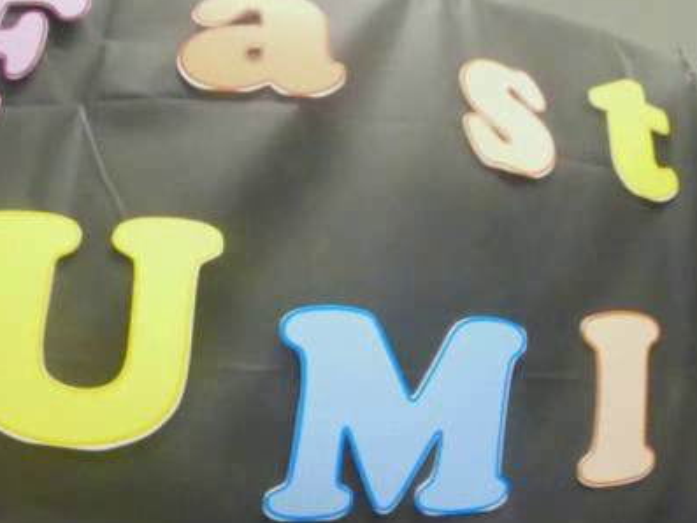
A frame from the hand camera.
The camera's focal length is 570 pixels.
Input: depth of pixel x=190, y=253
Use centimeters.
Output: That's 69.2 centimeters.
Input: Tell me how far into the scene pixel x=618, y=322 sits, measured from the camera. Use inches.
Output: It's 34.2 inches away.
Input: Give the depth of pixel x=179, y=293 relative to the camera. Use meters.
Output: 0.668 meters.
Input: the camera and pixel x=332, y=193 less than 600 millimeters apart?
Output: nope
